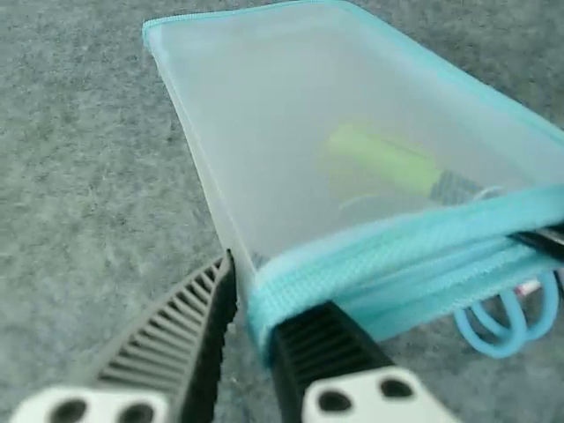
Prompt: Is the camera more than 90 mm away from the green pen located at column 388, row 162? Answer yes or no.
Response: Yes

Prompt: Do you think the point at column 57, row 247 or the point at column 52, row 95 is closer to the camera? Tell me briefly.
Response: Going with the point at column 57, row 247.

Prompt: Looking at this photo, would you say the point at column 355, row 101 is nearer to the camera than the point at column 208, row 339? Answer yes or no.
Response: No

